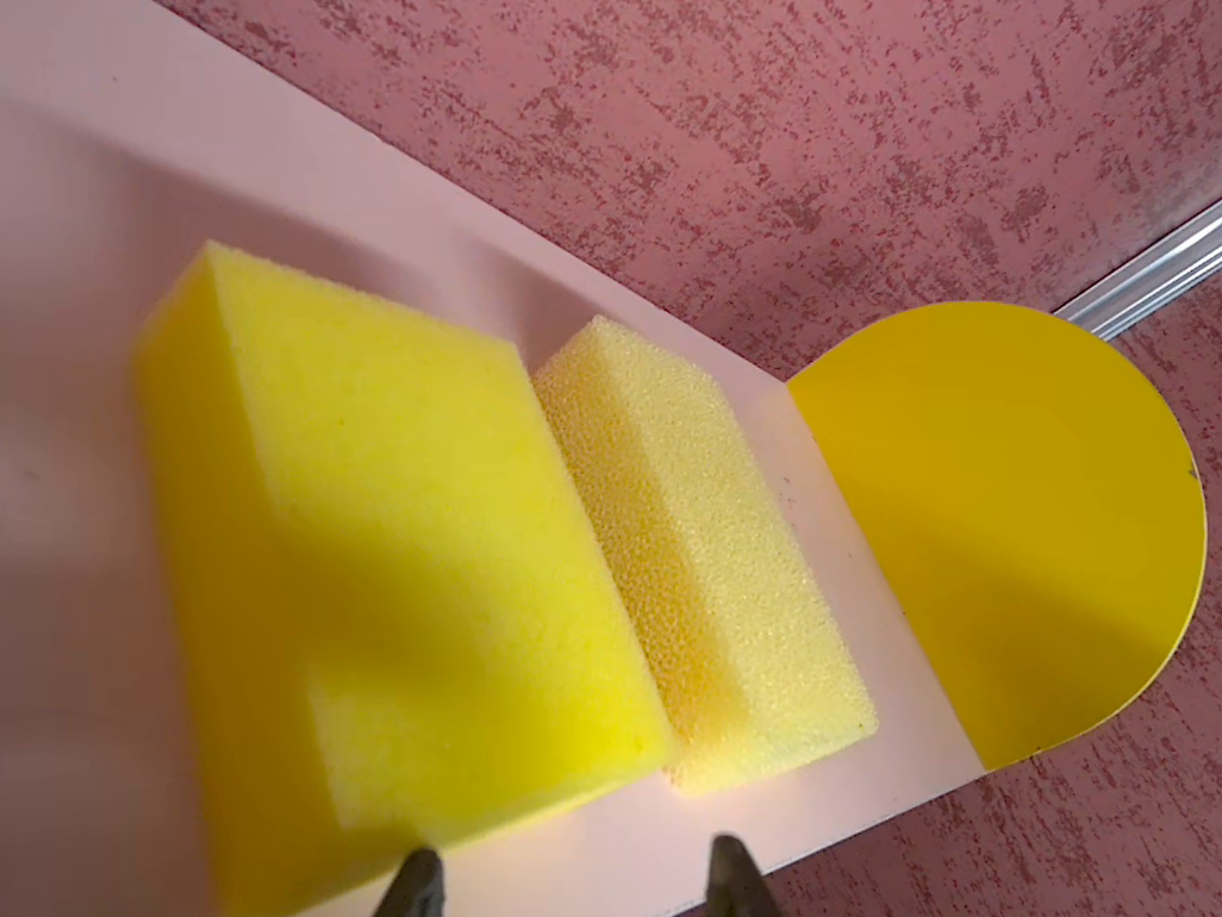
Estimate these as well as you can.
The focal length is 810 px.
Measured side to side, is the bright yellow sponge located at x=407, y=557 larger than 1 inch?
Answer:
Yes.
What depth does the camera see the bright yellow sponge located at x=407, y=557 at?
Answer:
11.7 centimeters.
